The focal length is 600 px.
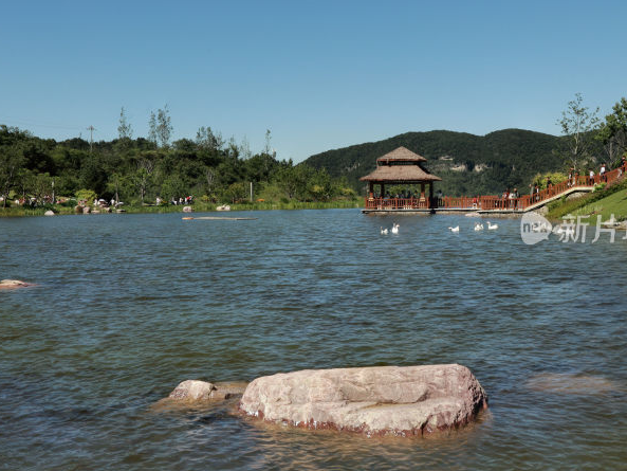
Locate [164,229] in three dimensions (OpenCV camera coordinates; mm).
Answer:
(-11947, -512, 48518)

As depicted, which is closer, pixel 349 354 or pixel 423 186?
pixel 349 354

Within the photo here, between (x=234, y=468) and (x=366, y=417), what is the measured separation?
60.4 inches

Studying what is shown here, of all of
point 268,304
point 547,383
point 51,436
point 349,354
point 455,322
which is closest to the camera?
point 51,436

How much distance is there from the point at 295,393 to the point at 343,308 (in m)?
6.87

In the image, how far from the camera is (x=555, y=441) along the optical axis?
19.9ft

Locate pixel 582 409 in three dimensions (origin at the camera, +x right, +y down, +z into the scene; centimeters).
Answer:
(314, 203, 693)

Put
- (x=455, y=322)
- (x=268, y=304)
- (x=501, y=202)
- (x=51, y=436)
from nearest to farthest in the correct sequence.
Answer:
(x=51, y=436), (x=455, y=322), (x=268, y=304), (x=501, y=202)

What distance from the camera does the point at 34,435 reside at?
22.2ft

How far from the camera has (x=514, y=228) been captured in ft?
137

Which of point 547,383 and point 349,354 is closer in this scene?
point 547,383

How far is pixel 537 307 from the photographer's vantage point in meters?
13.1

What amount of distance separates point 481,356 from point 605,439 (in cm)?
326

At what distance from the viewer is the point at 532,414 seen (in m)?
6.81

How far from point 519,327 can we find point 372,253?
15.9 metres

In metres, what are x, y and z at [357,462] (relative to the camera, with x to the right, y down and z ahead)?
(0.43, 2.17, 5.77)

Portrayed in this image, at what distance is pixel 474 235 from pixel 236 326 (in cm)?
2710

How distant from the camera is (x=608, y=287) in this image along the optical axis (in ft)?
50.5

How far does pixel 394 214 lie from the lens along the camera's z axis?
66.4 meters

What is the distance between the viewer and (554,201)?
49243 millimetres

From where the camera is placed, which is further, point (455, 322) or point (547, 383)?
point (455, 322)

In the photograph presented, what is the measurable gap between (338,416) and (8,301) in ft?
38.4

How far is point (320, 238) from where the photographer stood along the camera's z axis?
35.9m
